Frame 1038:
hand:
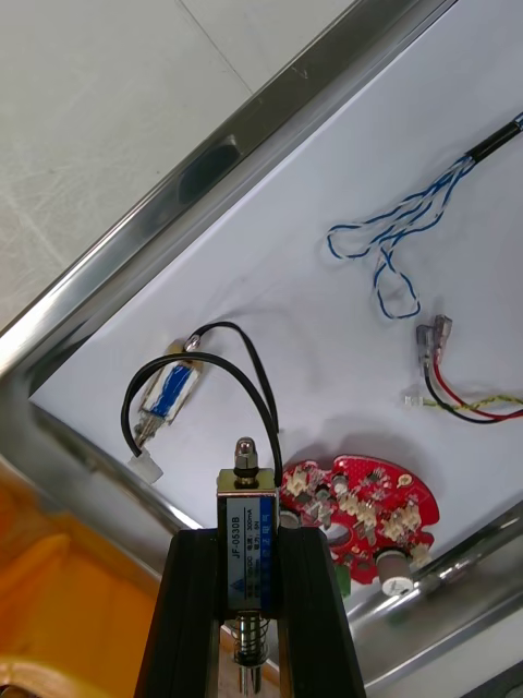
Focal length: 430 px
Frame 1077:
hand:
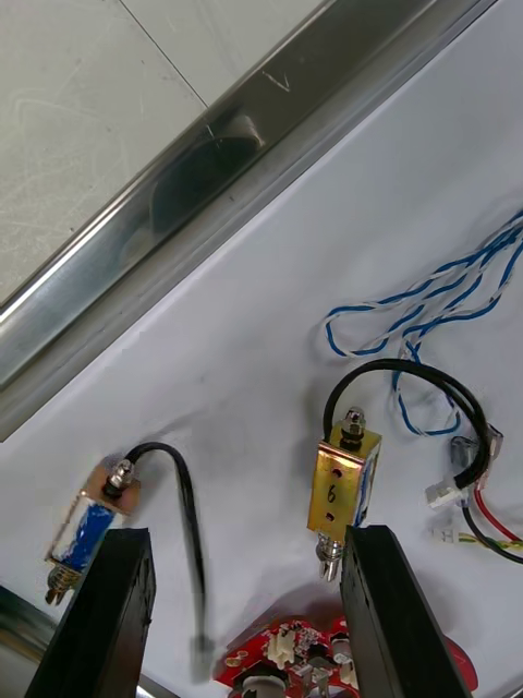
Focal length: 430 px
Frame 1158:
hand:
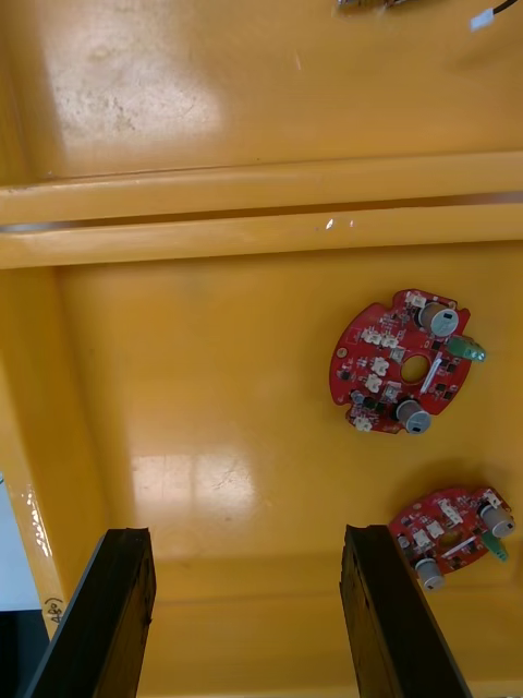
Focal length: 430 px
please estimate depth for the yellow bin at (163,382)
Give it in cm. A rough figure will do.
Approximately 27 cm.
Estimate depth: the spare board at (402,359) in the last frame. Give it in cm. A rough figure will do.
Its depth is about 25 cm.
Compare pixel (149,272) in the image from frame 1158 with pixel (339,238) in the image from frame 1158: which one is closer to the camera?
Pixel (339,238) in the image from frame 1158 is the nearer one.
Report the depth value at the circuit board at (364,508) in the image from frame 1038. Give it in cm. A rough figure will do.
Roughly 20 cm.
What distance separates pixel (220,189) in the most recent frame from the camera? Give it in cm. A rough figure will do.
I'd estimate 17 cm.
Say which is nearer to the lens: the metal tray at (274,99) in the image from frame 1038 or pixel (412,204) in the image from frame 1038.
The metal tray at (274,99) in the image from frame 1038 sits closer.
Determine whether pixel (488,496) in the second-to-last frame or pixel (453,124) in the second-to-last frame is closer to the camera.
Pixel (453,124) in the second-to-last frame is nearer.
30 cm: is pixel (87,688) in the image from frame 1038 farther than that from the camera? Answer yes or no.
No
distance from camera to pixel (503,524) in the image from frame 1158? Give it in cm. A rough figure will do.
The depth is 28 cm.
